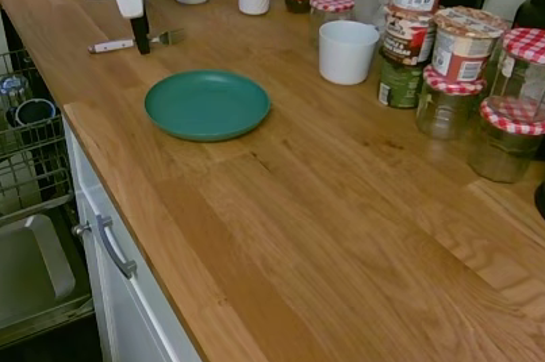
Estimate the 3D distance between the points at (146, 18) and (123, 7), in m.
0.17
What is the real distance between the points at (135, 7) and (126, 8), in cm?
1.6
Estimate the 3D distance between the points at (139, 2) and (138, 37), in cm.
9.9
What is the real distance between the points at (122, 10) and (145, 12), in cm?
15.9
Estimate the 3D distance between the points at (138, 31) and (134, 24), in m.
0.02
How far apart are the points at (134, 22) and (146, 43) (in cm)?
5.3
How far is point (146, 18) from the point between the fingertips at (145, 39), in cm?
4.9
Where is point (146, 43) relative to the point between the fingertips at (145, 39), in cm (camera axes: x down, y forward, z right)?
1.5, -5.1, 0.8
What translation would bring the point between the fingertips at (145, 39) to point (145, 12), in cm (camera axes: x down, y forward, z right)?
-5.5, 1.0, -0.1
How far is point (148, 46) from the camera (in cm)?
98.6
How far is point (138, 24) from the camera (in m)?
0.95
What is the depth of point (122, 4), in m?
0.88
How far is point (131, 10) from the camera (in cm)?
88.8
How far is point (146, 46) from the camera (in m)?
0.99
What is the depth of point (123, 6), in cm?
88.3
